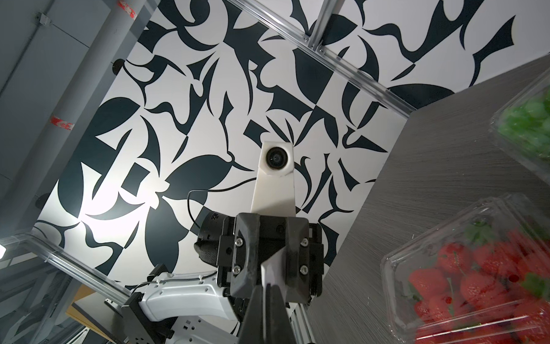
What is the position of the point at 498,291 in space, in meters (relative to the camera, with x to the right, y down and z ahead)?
(0.235, 0.118, 0.222)

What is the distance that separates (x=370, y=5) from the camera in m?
0.52

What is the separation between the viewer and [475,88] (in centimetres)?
50.4

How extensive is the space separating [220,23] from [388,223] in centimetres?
79.2

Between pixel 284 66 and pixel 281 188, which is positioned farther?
pixel 284 66

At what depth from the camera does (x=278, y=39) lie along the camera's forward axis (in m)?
0.74

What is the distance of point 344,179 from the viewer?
0.75 meters

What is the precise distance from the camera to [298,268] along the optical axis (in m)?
0.16

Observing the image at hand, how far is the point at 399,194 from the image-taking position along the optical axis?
54.7cm

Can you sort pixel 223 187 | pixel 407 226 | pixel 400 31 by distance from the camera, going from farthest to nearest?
pixel 223 187
pixel 400 31
pixel 407 226

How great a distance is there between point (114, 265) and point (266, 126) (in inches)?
26.70

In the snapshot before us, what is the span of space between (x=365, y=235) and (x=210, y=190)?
0.51 metres

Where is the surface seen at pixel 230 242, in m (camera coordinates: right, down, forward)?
(-0.041, 0.061, 0.188)

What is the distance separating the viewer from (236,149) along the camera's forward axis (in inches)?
28.11

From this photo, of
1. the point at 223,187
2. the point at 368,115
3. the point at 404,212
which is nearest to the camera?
the point at 404,212

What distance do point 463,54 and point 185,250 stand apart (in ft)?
3.01

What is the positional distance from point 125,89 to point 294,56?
0.59 metres

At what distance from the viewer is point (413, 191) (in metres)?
0.50

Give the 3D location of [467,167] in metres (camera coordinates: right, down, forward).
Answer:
(0.370, -0.008, 0.409)

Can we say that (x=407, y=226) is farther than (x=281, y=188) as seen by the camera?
Yes

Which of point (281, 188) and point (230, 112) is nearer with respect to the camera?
point (281, 188)

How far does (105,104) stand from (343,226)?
0.91 m

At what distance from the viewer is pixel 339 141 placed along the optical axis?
751 mm
